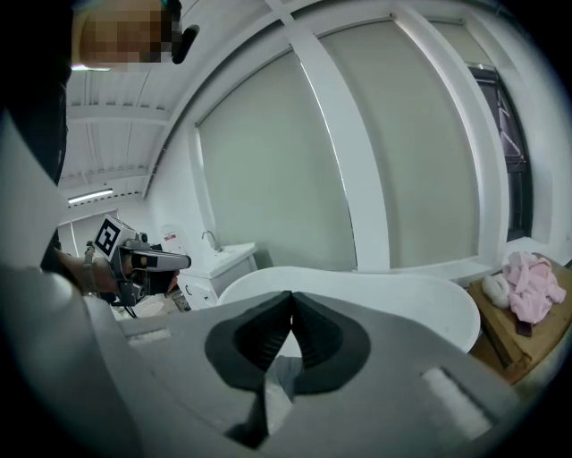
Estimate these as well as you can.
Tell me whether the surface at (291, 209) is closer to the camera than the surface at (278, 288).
Nope.

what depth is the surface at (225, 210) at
Approx. 5.1 feet.

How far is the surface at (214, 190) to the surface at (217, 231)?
Approx. 1.8 feet.

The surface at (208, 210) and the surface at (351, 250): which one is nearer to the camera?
The surface at (351, 250).

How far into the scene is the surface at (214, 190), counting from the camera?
Approx. 5.2 feet.

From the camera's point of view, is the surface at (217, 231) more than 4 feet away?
Yep.

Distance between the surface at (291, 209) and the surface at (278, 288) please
Approx. 2.1 feet.

